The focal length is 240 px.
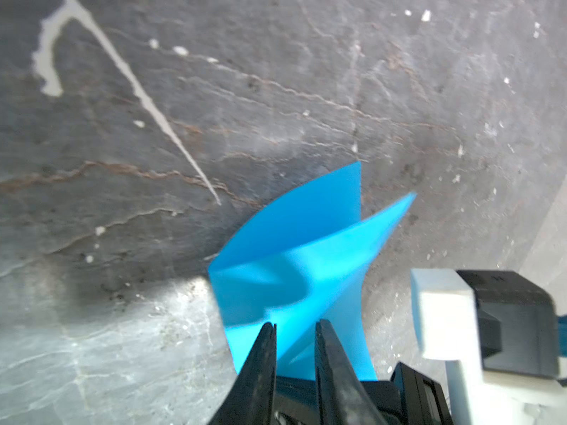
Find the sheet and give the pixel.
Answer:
(299, 235)

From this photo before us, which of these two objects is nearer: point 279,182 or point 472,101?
point 279,182

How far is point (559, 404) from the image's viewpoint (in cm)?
8.4

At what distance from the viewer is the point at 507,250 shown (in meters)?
0.39

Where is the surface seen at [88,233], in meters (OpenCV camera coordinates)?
(-0.062, 0.006, 0.080)

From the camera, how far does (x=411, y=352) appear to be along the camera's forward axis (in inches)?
11.20

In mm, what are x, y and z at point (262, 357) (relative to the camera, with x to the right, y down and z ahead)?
(-7, 44, 79)

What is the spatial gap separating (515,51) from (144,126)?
0.28m

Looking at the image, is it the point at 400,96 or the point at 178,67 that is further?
the point at 400,96

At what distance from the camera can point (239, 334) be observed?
0.417 ft

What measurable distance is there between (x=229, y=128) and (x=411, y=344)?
0.30 metres

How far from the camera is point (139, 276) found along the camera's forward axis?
9.3 centimetres

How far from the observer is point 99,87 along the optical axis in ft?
0.23

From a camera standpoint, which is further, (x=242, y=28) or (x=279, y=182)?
(x=279, y=182)

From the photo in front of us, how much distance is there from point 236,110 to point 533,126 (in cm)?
36.9

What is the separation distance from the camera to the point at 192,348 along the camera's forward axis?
0.382 feet

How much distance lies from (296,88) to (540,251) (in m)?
0.74

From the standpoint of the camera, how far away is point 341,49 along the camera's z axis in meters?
0.10
